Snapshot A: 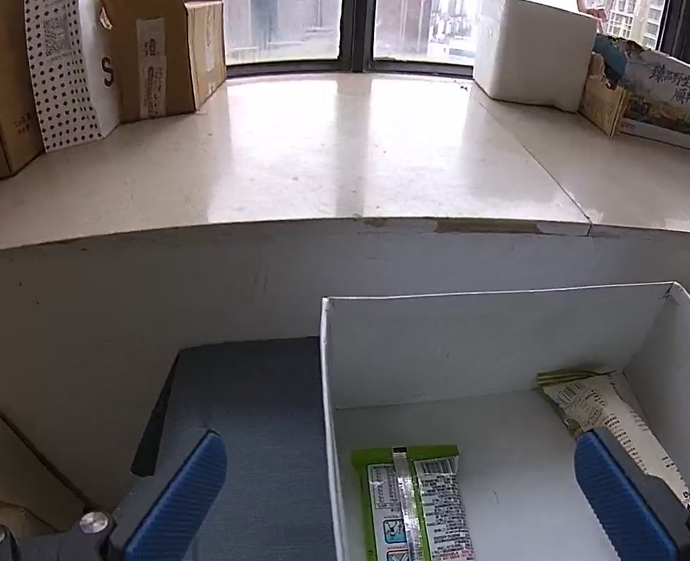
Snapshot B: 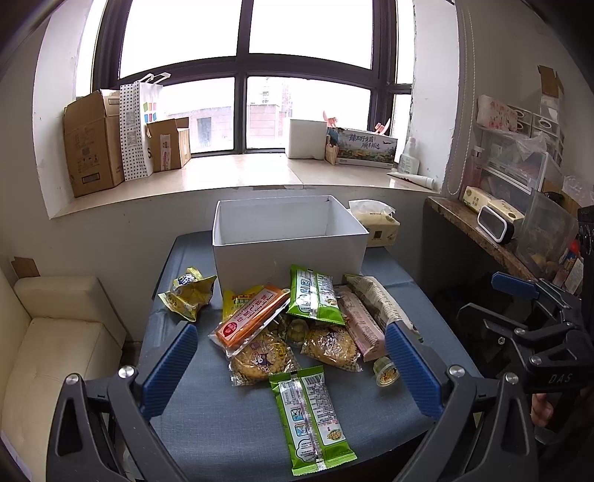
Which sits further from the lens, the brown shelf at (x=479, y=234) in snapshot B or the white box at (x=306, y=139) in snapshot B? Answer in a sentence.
Measured from the camera, the farther of the white box at (x=306, y=139) in snapshot B and the brown shelf at (x=479, y=234) in snapshot B is the white box.

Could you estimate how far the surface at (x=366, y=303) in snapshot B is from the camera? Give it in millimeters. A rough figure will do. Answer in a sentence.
The camera depth at the surface at (x=366, y=303) in snapshot B is 402mm.

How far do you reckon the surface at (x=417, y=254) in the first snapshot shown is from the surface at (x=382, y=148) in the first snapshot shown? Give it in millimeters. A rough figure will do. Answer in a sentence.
The real-world distance between the surface at (x=417, y=254) in the first snapshot shown and the surface at (x=382, y=148) in the first snapshot shown is approximately 151mm.

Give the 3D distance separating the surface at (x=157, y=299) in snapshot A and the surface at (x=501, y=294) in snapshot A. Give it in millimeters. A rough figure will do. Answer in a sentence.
As the crow flies, the surface at (x=157, y=299) in snapshot A to the surface at (x=501, y=294) in snapshot A is 283mm.

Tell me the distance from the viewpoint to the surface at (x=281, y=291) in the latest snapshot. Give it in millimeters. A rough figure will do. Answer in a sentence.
The depth of the surface at (x=281, y=291) in the latest snapshot is 361mm.

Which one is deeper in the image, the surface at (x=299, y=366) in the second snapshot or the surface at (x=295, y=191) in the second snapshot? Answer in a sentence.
Of the pair the surface at (x=295, y=191) in the second snapshot and the surface at (x=299, y=366) in the second snapshot, the one farther out is the surface at (x=295, y=191) in the second snapshot.

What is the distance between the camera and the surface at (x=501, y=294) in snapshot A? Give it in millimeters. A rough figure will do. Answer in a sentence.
The surface at (x=501, y=294) in snapshot A is at a depth of 264mm.

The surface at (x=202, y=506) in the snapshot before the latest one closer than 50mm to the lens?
nope

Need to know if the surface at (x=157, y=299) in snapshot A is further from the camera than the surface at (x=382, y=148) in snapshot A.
nope

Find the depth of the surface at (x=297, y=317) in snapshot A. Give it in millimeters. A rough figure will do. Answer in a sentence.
From the lens, the surface at (x=297, y=317) in snapshot A is about 375mm away.

